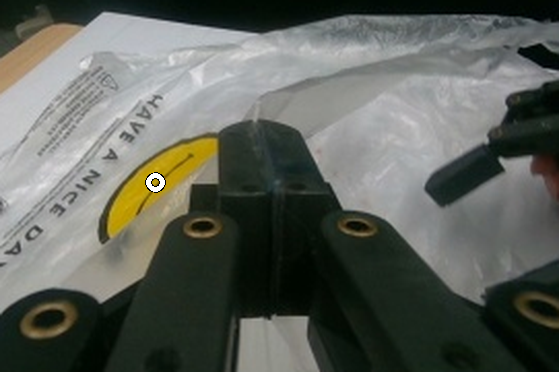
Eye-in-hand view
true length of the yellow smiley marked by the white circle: 0.109 m.
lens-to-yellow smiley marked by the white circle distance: 0.325 m.
